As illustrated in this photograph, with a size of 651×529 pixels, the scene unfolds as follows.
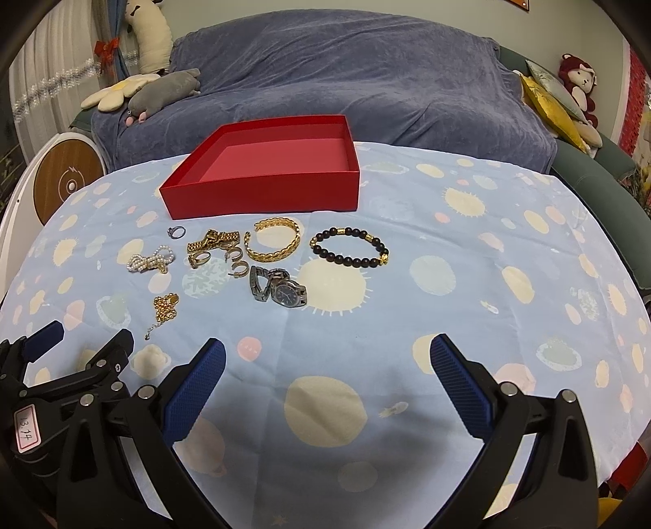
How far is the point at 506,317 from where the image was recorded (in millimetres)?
181

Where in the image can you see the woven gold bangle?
(274, 244)

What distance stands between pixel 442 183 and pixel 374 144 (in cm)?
15.6

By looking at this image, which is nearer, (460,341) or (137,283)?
(460,341)

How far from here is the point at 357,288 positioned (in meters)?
0.209

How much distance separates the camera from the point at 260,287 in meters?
0.212

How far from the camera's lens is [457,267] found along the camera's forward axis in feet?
0.730

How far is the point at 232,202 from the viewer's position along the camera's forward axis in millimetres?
266

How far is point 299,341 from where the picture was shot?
0.582ft

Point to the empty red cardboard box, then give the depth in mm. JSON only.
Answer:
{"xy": [265, 163], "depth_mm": 370}

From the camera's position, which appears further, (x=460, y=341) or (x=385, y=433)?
(x=460, y=341)

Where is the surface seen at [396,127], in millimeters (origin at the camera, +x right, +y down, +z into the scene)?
(249, -479, 764)

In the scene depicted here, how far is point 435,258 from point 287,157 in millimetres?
283

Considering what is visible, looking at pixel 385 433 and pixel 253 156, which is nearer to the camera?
pixel 385 433

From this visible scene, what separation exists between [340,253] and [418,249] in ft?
0.261

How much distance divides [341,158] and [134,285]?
0.338 m

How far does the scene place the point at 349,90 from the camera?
79.2 centimetres

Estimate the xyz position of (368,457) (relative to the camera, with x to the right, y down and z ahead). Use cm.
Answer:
(2.7, 11.9, 11.9)

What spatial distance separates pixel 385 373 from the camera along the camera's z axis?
158mm
